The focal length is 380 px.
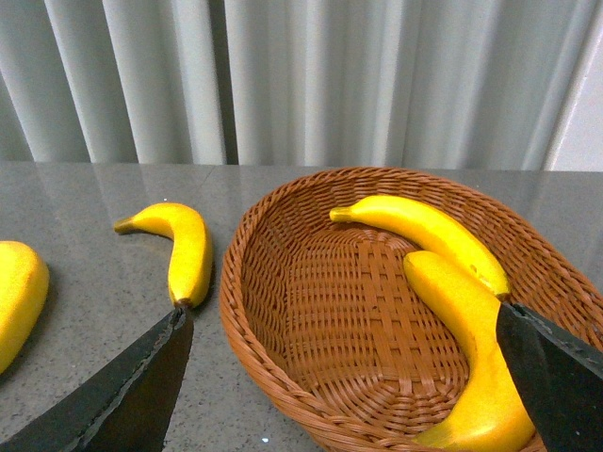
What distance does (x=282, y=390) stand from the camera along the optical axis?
0.181 m

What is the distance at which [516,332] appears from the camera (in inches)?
3.57

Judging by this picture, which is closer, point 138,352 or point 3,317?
point 138,352

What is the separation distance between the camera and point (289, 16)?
0.553 meters

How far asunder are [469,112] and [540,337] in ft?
1.954

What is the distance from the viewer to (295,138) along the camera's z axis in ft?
2.122

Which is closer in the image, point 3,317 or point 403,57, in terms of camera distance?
point 3,317

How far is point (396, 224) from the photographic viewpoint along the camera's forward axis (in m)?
0.390

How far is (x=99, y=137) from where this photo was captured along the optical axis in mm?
629

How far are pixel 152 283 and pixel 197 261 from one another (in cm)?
5.9

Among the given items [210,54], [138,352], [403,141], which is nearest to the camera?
[138,352]

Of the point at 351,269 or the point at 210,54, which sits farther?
the point at 210,54

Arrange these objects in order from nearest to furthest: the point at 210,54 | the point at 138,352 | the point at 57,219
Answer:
1. the point at 138,352
2. the point at 57,219
3. the point at 210,54

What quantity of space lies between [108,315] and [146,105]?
1.341ft

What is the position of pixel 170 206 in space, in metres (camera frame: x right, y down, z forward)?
(-0.150, -0.027, 0.422)

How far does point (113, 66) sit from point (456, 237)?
580 mm

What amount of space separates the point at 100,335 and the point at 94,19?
0.500 m

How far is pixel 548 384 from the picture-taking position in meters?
0.081

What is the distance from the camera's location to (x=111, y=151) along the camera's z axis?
0.648 metres

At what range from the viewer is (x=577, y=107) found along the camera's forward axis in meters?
0.567

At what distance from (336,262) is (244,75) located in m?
0.362

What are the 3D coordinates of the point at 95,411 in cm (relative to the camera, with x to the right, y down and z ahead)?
(-3.5, 3.1, 6.3)

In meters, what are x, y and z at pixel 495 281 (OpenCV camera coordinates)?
(0.153, 0.040, 0.296)
